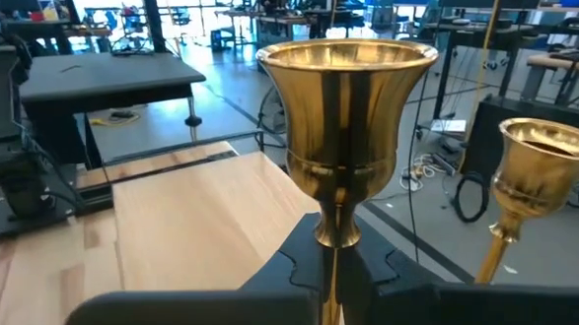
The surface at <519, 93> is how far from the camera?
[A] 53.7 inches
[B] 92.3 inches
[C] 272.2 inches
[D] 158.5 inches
B

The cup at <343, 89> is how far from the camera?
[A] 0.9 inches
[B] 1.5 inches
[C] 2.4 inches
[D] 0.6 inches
C

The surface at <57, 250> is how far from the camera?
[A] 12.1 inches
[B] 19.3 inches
B

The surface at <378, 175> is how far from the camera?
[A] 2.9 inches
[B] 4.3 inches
A

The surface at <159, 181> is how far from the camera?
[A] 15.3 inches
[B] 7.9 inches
A

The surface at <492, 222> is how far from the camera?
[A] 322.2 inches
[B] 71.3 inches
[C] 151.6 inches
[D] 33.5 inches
B

